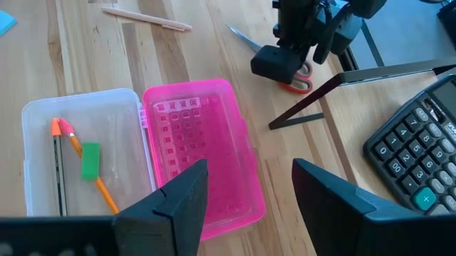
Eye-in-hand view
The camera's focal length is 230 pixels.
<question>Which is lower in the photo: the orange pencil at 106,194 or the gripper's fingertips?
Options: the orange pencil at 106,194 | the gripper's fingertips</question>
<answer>the orange pencil at 106,194</answer>
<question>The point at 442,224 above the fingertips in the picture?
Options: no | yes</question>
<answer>no</answer>
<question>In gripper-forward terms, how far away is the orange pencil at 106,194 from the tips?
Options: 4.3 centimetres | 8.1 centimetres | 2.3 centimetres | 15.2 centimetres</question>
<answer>15.2 centimetres</answer>
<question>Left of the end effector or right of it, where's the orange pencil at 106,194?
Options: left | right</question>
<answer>left</answer>
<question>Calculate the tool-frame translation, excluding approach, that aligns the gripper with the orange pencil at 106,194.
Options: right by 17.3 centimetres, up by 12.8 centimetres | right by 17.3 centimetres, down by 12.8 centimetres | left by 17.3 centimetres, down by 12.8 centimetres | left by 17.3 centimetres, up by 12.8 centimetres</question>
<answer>left by 17.3 centimetres, down by 12.8 centimetres</answer>
